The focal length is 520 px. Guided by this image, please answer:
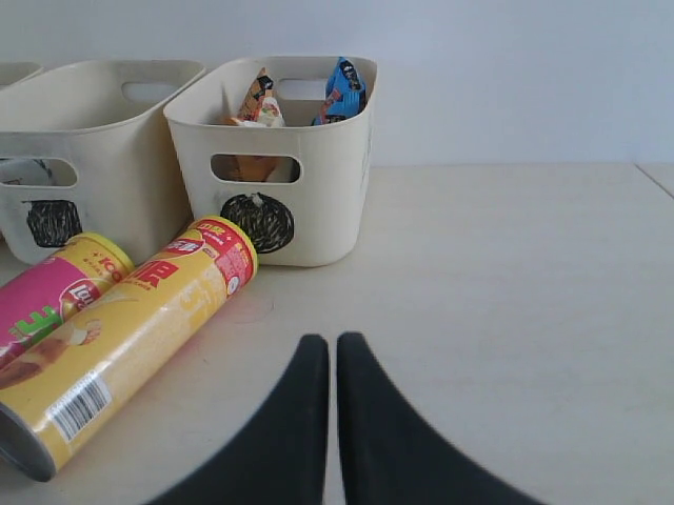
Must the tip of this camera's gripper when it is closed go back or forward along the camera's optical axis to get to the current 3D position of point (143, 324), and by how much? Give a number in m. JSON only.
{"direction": "forward", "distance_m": 0.218}

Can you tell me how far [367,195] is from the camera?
0.626m

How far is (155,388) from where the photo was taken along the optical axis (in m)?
0.372

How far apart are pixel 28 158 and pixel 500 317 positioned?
0.410 m

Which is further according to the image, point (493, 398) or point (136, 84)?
point (136, 84)

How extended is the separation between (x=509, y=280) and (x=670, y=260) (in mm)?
158

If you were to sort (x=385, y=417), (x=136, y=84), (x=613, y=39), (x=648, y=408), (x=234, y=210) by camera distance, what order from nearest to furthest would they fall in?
(x=385, y=417) < (x=648, y=408) < (x=234, y=210) < (x=613, y=39) < (x=136, y=84)

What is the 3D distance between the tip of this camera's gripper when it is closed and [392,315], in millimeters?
319

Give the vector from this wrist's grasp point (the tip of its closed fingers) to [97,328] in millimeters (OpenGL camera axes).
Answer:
(-147, -28, -203)

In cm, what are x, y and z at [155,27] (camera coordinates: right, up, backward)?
(-21.3, 24.2, -61.9)

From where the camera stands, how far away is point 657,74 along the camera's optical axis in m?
0.615

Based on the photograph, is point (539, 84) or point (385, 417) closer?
point (385, 417)

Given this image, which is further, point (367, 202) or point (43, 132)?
point (367, 202)

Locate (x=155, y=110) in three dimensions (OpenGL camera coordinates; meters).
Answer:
(-0.154, 0.103, -0.445)

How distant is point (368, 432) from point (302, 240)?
0.396 m

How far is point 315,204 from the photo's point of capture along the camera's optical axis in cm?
44.9

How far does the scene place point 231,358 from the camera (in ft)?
1.296

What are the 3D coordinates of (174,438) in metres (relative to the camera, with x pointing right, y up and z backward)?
(-0.103, -0.132, -0.335)

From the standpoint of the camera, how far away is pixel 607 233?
0.536 m

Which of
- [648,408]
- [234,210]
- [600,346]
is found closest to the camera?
[648,408]

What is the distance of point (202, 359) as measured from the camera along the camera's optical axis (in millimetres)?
395

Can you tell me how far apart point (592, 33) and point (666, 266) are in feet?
0.924

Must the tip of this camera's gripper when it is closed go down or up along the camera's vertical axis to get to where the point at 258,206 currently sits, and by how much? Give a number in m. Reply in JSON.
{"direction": "up", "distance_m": 0.054}

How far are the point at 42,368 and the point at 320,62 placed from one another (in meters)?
0.452

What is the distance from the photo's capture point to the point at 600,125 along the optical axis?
653 mm

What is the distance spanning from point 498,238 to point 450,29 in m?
0.251

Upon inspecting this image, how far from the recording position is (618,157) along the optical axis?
0.674 m
